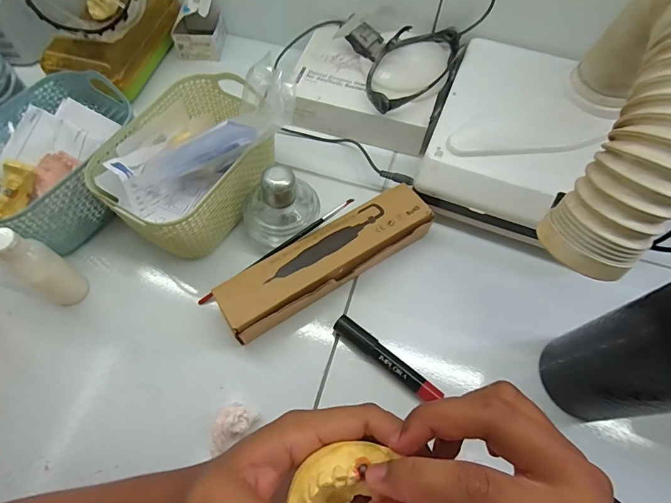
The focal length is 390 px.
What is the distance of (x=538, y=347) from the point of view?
35.7 centimetres

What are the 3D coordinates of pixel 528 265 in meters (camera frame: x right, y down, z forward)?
(0.195, 0.015, 0.401)

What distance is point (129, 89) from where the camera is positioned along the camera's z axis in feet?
1.531

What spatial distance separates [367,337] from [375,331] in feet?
0.081

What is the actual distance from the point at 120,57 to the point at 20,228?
10.19 inches

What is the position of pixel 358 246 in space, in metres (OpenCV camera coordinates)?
(0.021, -0.004, 0.357)

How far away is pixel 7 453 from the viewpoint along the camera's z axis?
1.012 ft

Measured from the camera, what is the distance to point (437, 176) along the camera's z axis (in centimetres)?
37.2

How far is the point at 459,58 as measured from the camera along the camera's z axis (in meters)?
0.436

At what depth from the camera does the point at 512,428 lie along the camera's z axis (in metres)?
0.166

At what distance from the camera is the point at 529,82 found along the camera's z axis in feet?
1.397

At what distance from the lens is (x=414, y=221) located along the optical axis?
0.370 m

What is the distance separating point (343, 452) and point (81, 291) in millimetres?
306

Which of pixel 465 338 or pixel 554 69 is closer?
pixel 465 338

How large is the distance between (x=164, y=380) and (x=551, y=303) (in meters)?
0.369

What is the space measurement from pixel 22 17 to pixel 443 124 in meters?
0.518

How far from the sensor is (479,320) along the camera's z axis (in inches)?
14.84

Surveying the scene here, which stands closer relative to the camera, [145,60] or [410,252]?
[410,252]

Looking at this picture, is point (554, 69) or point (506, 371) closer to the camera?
point (506, 371)

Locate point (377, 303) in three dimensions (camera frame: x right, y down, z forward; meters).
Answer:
(0.040, 0.051, 0.380)

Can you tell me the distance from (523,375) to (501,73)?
313 millimetres

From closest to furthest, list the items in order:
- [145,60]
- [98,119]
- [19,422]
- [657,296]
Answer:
[657,296] < [19,422] < [98,119] < [145,60]

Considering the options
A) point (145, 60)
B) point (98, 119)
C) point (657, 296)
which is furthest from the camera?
point (145, 60)
